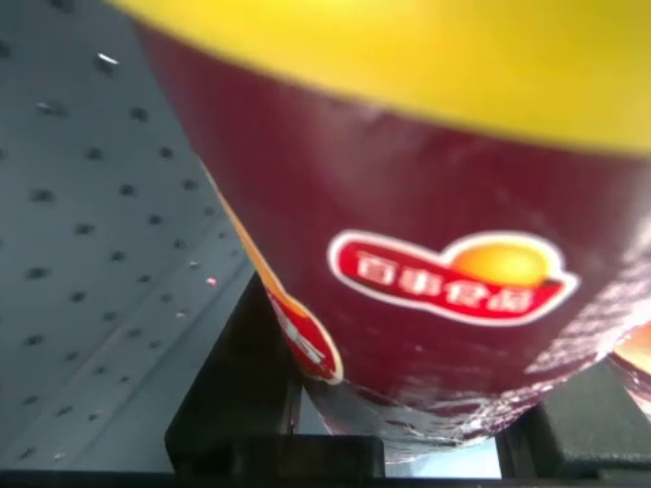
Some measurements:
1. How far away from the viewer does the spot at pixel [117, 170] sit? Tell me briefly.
Somewhere near 0.191 m.
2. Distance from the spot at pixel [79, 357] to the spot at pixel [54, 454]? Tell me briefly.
Best guess: 0.060 m.
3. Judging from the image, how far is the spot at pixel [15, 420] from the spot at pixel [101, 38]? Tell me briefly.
Around 0.172 m.
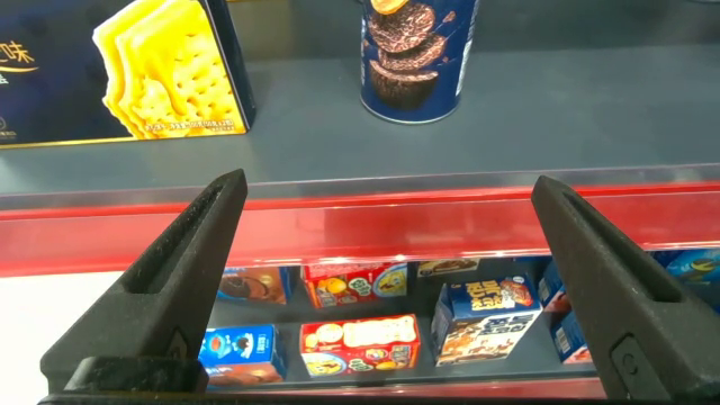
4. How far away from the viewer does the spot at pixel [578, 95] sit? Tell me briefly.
Somewhere near 0.253 m.
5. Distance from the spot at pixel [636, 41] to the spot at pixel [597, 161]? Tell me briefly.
Best guess: 0.156 m.
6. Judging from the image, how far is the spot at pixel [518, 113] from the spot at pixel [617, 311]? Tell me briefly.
Around 0.188 m.
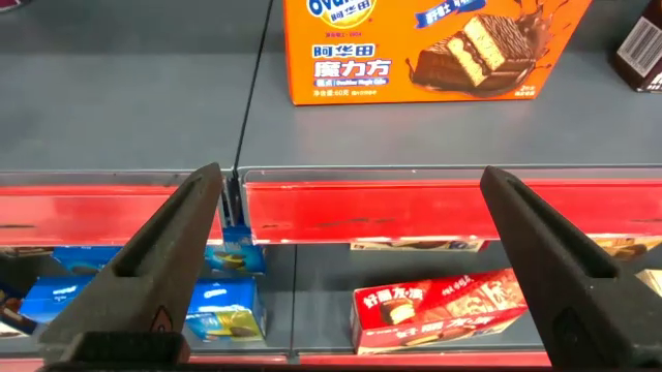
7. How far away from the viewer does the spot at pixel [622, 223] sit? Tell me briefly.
Somewhere near 0.218 m.
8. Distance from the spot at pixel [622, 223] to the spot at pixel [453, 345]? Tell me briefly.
Best guess: 0.341 m.
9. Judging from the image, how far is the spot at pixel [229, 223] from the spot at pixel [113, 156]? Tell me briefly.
Around 0.083 m.
